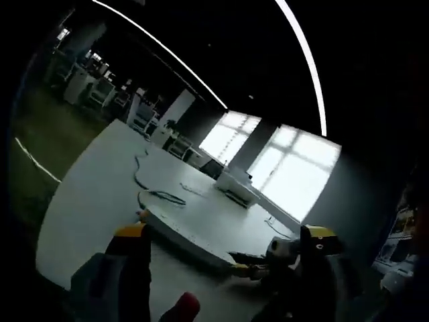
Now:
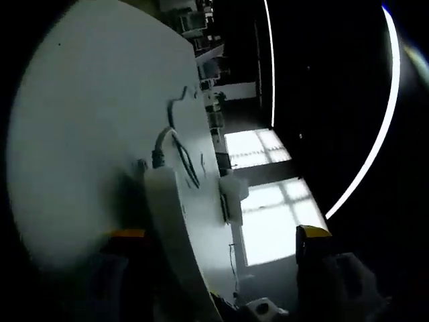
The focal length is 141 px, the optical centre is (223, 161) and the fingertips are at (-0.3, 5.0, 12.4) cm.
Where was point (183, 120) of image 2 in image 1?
[150, 176]
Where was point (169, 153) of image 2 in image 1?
[150, 201]
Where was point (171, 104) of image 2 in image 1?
[135, 175]
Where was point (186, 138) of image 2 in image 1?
[159, 185]
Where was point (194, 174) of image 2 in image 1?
[181, 197]
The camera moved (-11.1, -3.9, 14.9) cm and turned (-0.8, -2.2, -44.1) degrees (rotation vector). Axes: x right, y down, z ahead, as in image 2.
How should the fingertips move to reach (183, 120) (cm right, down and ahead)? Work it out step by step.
Match in image 1: (150, 176)
Lens distortion: too large to triangulate
Depth ≈ 32.6 cm
Right of the camera ≈ -9.8 cm
Down from the camera ≈ -10.0 cm
Offset = (right, down, depth) - fingertips = (-9.8, -10.0, 32.6) - (-0.3, 5.0, 12.4) = (-9.5, -15.0, 20.2) cm
Would the fingertips close on that exact spot? no
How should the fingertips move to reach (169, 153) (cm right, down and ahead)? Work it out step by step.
Match in image 1: (150, 201)
Lens distortion: too large to triangulate
Depth ≈ 21.2 cm
Right of the camera ≈ -8.4 cm
Down from the camera ≈ -1.2 cm
Offset = (right, down, depth) - fingertips = (-8.4, -1.2, 21.2) - (-0.3, 5.0, 12.4) = (-8.1, -6.2, 8.8) cm
Would the fingertips close on that exact spot? no
